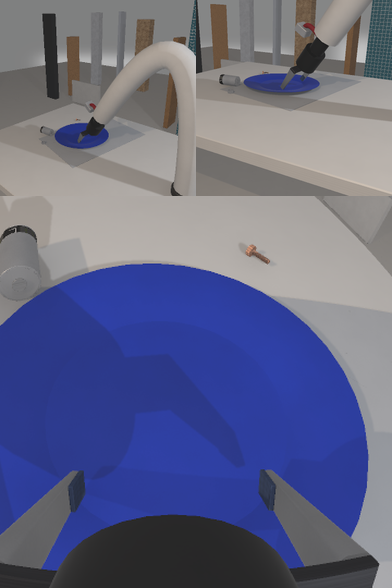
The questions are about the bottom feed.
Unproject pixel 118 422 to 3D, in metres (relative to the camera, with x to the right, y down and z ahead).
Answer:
(-0.044, 0.017, 0.188)

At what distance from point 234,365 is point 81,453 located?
0.113m

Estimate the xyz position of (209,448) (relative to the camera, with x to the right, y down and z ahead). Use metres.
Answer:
(0.008, 0.031, 0.190)

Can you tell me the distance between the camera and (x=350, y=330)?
275 millimetres

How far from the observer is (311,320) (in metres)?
0.271

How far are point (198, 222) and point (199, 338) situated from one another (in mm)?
169

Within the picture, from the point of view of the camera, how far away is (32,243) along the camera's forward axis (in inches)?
8.95

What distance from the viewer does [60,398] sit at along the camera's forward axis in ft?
0.620

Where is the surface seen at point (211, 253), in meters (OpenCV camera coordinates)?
(0.015, -0.129, 0.299)

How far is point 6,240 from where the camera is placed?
8.62 inches

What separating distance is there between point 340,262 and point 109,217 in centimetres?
25.2

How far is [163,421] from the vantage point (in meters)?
0.194

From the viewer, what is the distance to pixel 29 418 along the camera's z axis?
0.175 metres

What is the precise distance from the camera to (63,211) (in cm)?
30.5

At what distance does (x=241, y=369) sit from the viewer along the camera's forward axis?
224 mm
